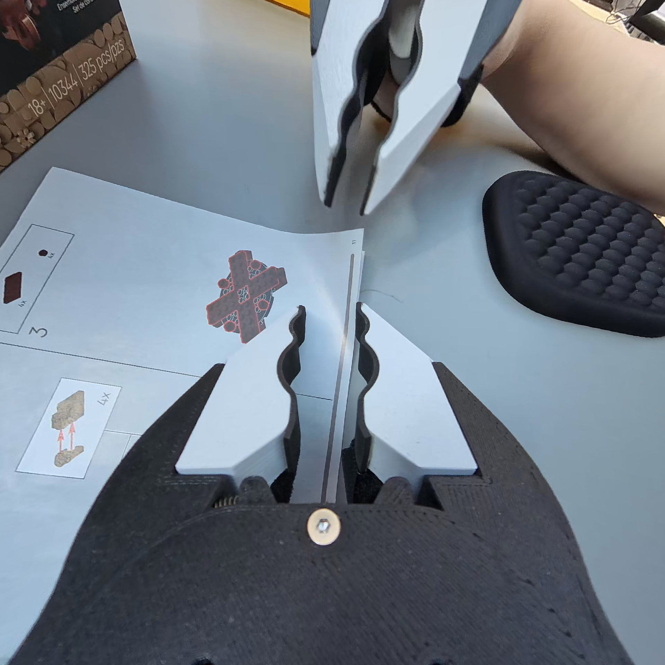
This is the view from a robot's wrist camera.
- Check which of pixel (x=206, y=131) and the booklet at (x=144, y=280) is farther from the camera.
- The more distant is pixel (x=206, y=131).
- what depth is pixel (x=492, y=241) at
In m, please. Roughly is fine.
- Roughly 0.21 metres from the viewpoint.
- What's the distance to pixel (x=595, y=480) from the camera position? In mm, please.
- Maybe 169 millimetres.
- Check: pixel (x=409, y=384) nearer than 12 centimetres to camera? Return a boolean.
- True
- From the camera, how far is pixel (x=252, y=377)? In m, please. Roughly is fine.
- Maybe 0.09 metres.
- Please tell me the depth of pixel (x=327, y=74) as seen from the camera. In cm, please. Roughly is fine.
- It's roughly 13 centimetres from the lens.
